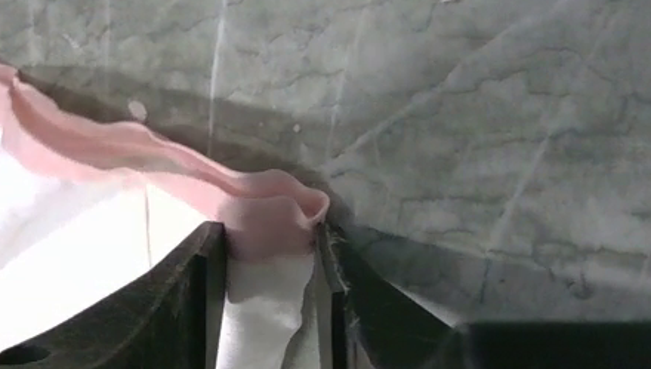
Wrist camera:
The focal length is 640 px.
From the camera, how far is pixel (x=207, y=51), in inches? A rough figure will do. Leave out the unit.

6

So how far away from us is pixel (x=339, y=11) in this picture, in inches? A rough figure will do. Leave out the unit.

5

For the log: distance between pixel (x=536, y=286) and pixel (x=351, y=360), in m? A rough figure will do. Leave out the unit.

0.06

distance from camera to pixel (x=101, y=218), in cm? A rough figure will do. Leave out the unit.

19

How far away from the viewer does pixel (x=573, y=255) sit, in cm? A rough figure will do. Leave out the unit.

12

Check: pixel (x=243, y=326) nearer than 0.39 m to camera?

yes

